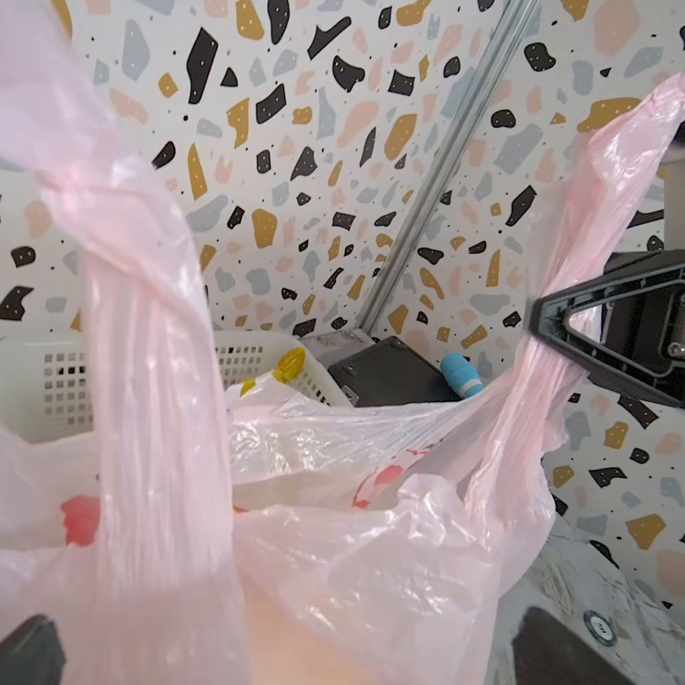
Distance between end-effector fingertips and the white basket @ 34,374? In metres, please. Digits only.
0.413
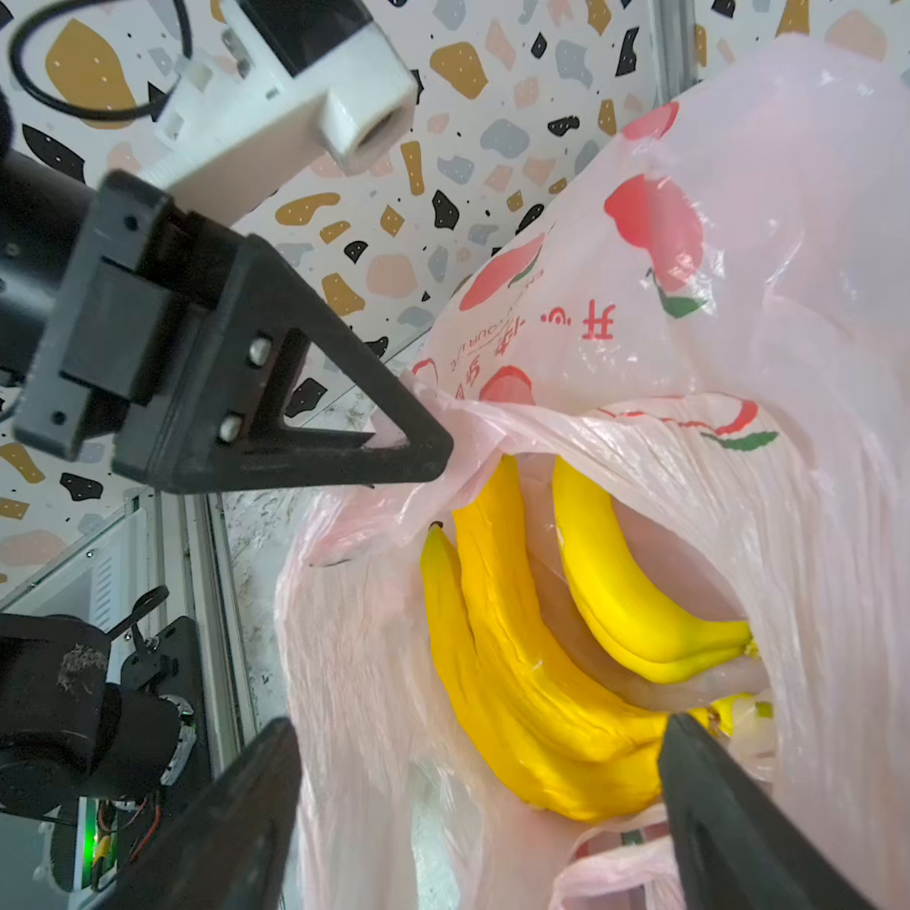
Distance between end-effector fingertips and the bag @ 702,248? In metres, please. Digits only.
0.208
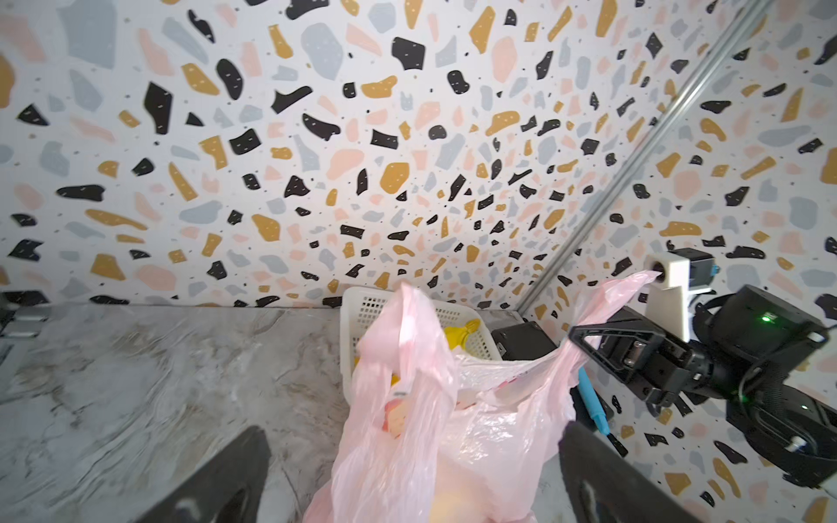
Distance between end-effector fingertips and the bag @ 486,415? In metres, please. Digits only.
0.237
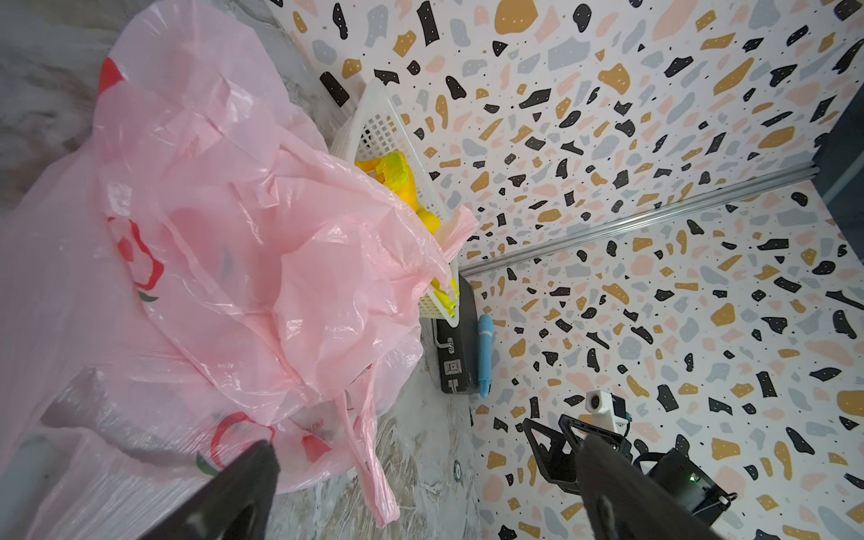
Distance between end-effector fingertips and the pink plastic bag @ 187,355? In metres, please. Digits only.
0.224
